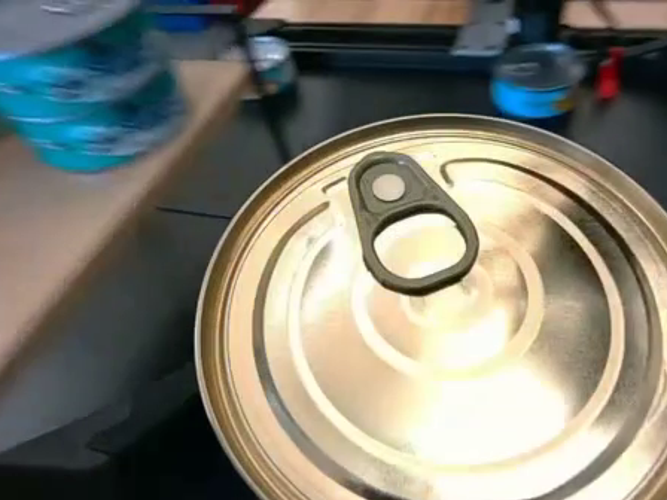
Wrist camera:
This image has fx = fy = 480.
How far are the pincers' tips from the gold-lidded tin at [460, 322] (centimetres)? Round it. 3 centimetres.
